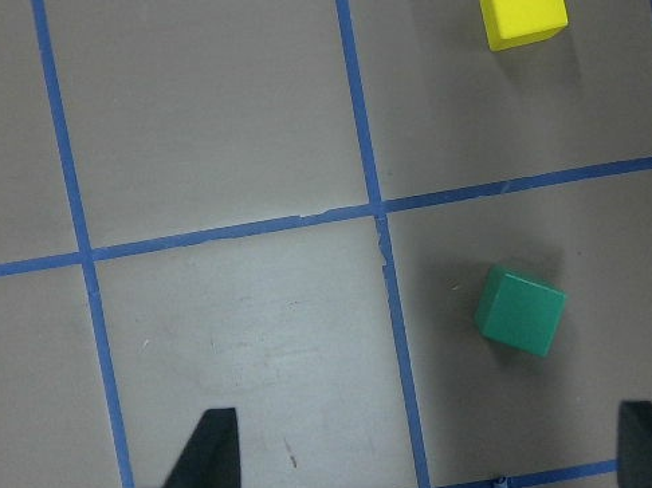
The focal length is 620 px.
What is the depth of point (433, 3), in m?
0.490
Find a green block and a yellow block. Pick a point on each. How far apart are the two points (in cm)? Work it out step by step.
Green block: pixel (523, 310), depth: about 44.8 cm
Yellow block: pixel (523, 2), depth: about 44.0 cm
Offset across the image: about 22.0 cm
Depth offset = 44.8 - 44.0 = 0.8 cm
Total distance = sqrt(offset across the image^2 + depth offset^2) = sqrt(22.0^2 + 0.8^2) = 22.0 cm
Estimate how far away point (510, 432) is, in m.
0.505
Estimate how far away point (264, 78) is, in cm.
49.4
